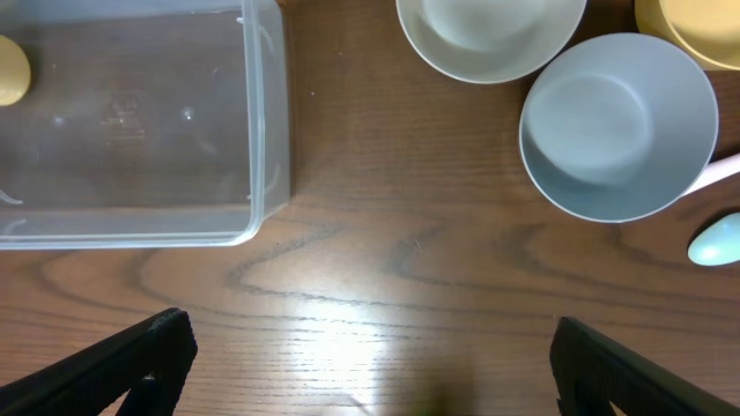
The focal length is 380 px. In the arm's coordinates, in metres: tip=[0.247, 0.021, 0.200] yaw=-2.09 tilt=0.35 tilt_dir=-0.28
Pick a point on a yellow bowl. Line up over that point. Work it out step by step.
Yellow bowl: pixel (697, 23)
Going straight down, the gripper lands at: (391, 227)
Gap right in the image ≈ 0.218 m
Gap up in the image ≈ 0.151 m
Image right, in the arm's axes = (cos(yaw), sin(yaw)) = (cos(-2.09), sin(-2.09)) = (-0.496, -0.868)
Image up, in the arm's axes = (-sin(yaw), cos(yaw)) = (0.868, -0.496)
Move = gap right × image right + gap up × image up = 0.218 × (-0.496, -0.868) + 0.151 × (0.868, -0.496) = (0.023, -0.264) m
Target = tip + move = (0.247, 0.021) + (0.023, -0.264) = (0.270, -0.243) m
Length of the move = √(0.023² + (-0.264)²) = 0.265 m
Already lined up (within 0.02 m)? 0.265 ≥ 0.02, so no
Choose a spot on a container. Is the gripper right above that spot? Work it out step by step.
Container: pixel (145, 161)
Going straight down, the gripper lands at: (391, 227)
Gap right in the image ≈ -0.210 m
Gap up in the image ≈ 0.054 m
Image right, in the arm's axes = (cos(yaw), sin(yaw)) = (cos(-2.09), sin(-2.09)) = (-0.496, -0.868)
Image up, in the arm's axes = (-sin(yaw), cos(yaw)) = (0.868, -0.496)
Move = gap right × image right + gap up × image up = -0.210 × (-0.496, -0.868) + 0.054 × (0.868, -0.496) = (0.151, 0.155) m
Target = tip + move = (0.247, 0.021) + (0.151, 0.155) = (0.398, 0.176) m
Length of the move = √(0.151² + 0.155²) = 0.216 m
Lined up (within 0.02 m)? 0.216 ≥ 0.02, so no
